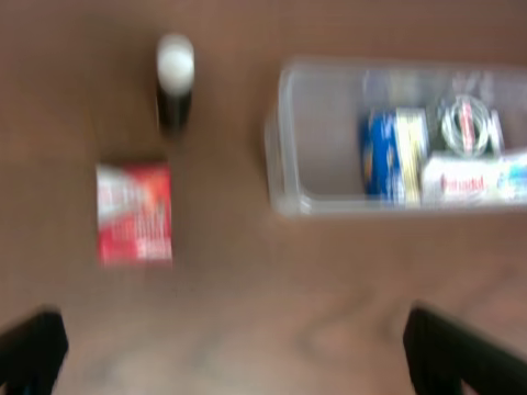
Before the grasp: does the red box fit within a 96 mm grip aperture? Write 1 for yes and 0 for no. 1
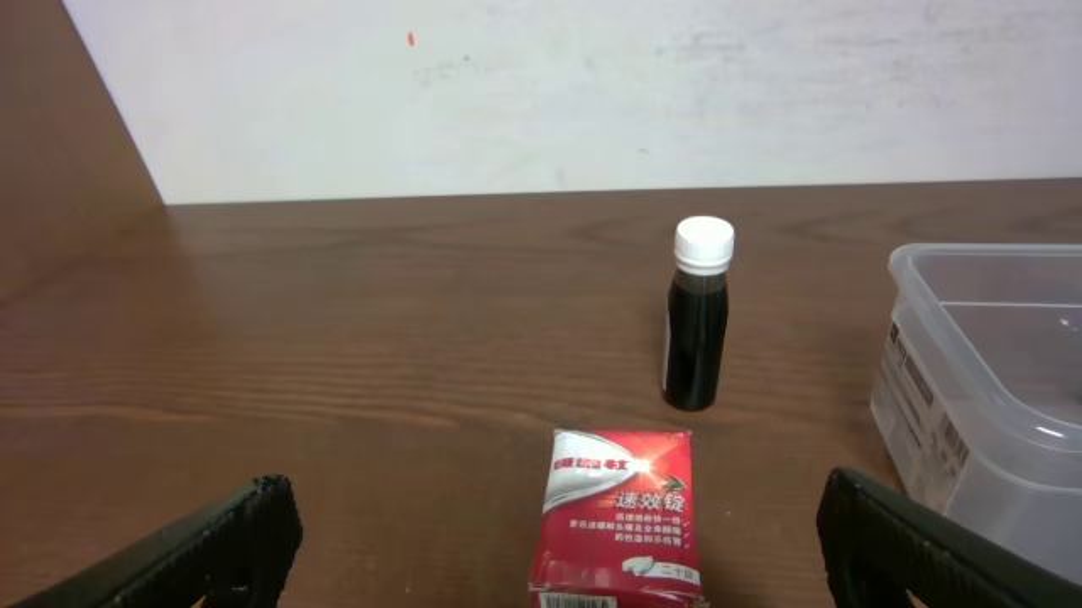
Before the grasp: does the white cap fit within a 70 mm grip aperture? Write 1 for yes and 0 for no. 1
